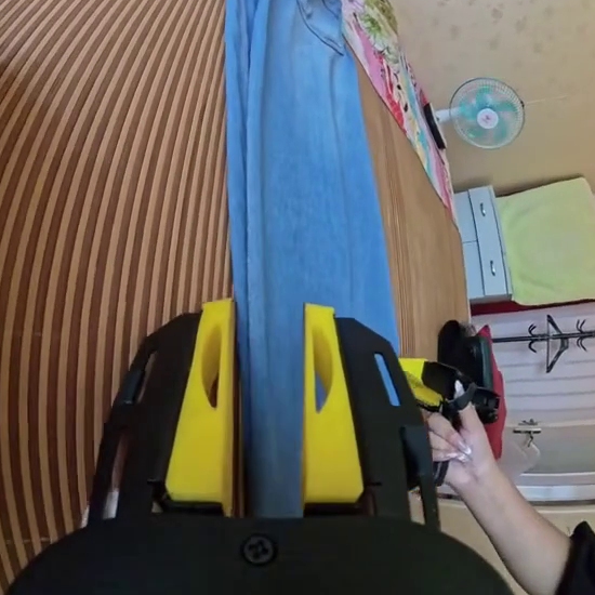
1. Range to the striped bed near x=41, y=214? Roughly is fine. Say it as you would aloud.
eleven centimetres
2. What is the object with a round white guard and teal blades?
It is an electric fan.
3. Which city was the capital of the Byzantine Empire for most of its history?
Constantinople was the capital of the Byzantine Empire for most of its history.
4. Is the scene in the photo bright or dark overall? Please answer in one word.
Bright
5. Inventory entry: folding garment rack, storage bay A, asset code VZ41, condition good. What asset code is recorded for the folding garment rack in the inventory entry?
Asset code VZ41
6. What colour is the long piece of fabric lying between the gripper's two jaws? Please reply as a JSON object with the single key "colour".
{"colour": "blue"}
